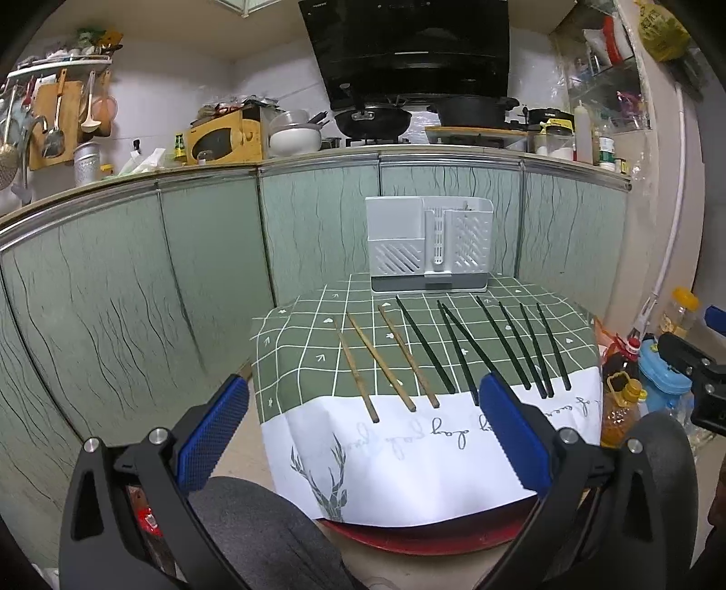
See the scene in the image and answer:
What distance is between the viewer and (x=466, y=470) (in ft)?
0.653

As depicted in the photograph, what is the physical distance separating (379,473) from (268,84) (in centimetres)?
186.2

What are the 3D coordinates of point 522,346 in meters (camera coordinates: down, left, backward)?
(0.067, -0.233, -0.359)

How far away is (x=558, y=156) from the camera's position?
0.654m

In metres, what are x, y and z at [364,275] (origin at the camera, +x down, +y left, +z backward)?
(-0.058, -0.003, -0.648)

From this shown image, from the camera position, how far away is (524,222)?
0.739 metres

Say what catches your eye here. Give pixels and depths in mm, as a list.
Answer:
- green checked cloth (318, 345): 393 mm
- white slotted utensil holder (429, 244): 503 mm

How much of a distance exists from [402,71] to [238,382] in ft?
4.669

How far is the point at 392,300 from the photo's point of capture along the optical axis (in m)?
0.517

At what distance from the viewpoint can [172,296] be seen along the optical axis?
0.610 m

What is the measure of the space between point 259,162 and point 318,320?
74.8 cm

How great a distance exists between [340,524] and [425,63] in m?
1.523

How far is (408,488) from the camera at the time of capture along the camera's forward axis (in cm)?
19.7

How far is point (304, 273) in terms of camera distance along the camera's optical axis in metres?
1.030

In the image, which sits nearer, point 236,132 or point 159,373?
point 159,373

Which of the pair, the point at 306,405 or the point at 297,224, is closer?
the point at 306,405

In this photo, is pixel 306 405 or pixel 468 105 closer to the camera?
pixel 306 405

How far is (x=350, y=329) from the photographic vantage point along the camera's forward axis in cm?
43.1
